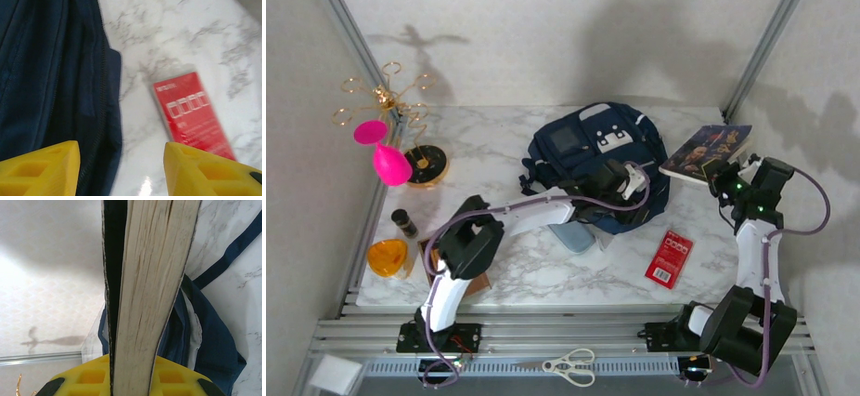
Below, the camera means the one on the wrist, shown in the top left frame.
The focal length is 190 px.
State the distance between the gripper fingertips and the red booklet at (x=191, y=117). (in millimetres)
159mm
